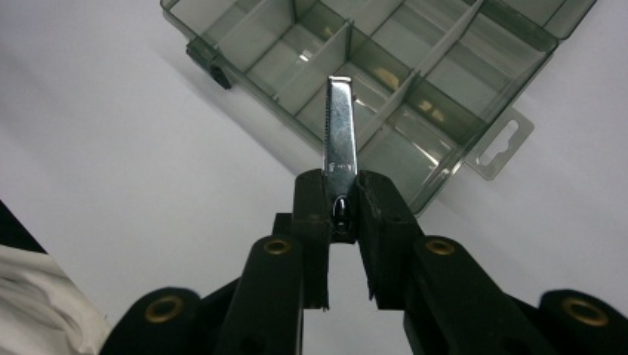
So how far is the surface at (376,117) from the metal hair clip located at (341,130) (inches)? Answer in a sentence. The estimated distance from the metal hair clip located at (341,130) to the surface at (376,117) is 3.5 inches.
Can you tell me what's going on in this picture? A black gripper is holding a small shiny metal clip in front of an open, see-through grey plastic box with divided compartments on a white surface.
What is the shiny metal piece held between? The two black gripper jaws.
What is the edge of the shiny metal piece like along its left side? It has a row of small, fine teeth or ridges.
